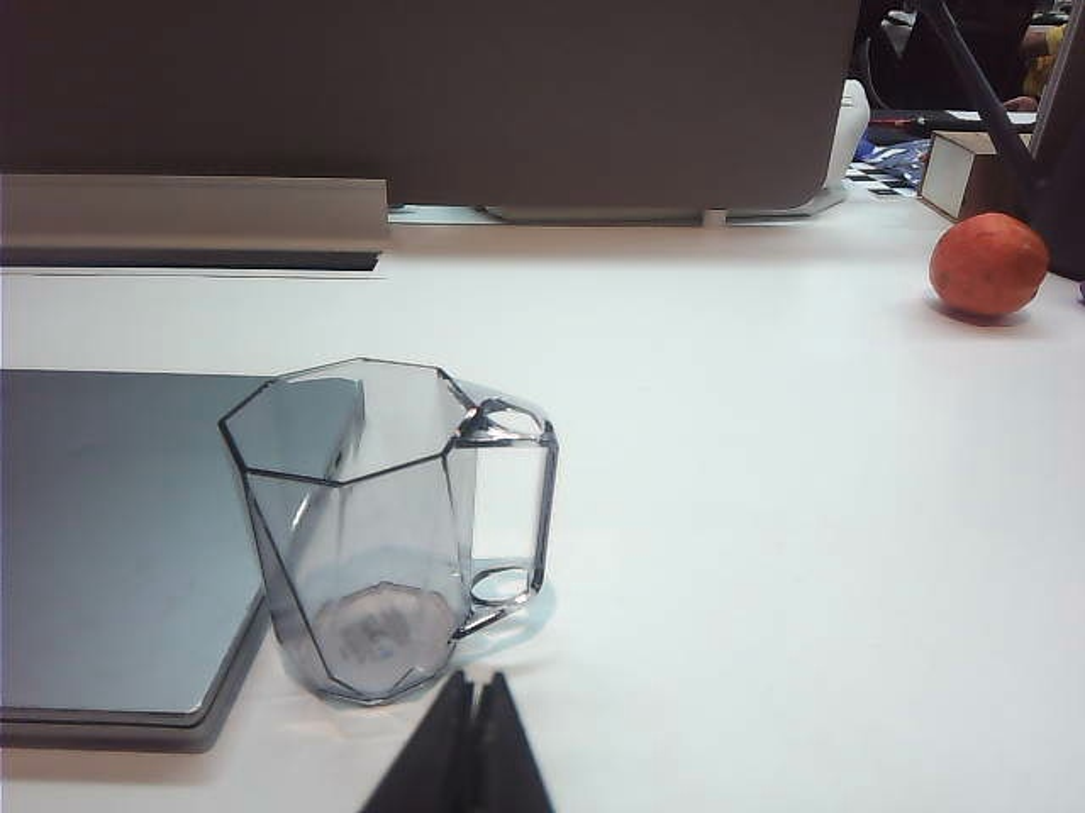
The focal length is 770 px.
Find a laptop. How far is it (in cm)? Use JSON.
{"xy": [119, 542], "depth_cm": 31.8}
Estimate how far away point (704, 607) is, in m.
0.32
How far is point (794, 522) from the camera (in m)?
0.37
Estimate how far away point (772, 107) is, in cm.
71.9
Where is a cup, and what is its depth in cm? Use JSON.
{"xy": [377, 524], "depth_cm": 23.3}
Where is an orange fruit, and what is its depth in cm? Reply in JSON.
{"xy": [987, 265], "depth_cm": 56.7}
